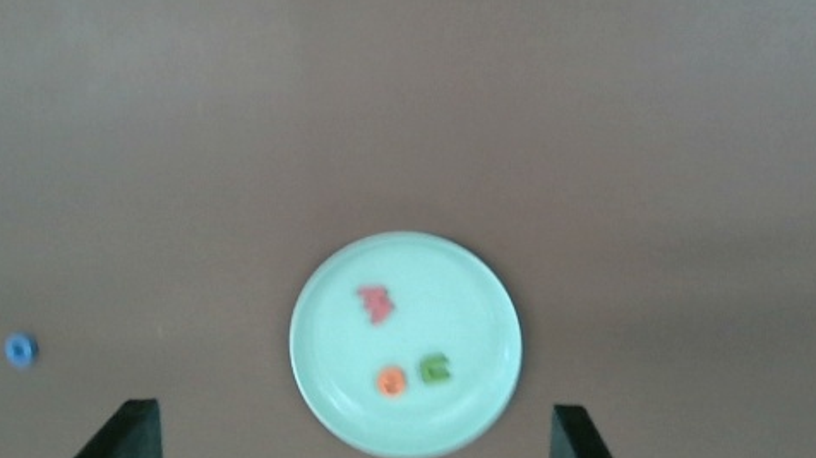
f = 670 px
> distance gripper fingertips→the blue plate located at column 407, row 342?
The straight-line distance between the gripper tips and the blue plate located at column 407, row 342 is 43.3 cm.
